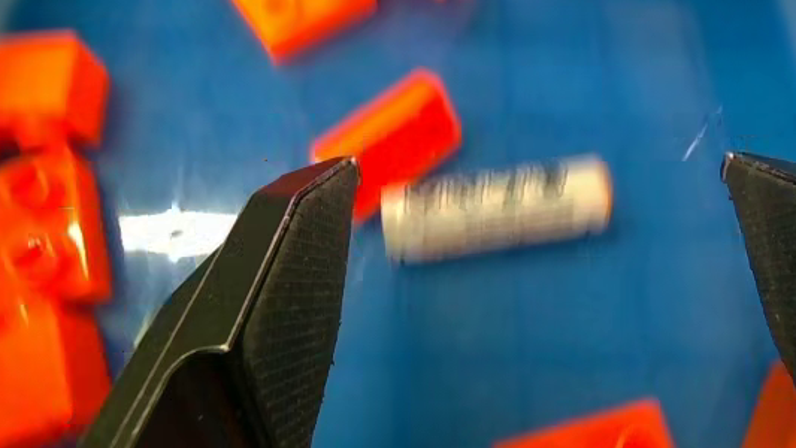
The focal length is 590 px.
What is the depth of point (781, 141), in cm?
15.1
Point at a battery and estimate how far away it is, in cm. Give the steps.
Position in the image: (498, 208)
Edge pixels: (383, 227), (613, 191)
Apparent size = √((613 - 383)² + (227 - 191)²) = 233 px
True size ≈ 5.2 cm
Distance = focal length × true size / apparent size = 590 × 5.2 / 233 = 13.2 cm
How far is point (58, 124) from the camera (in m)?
0.130
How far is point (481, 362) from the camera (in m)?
0.121
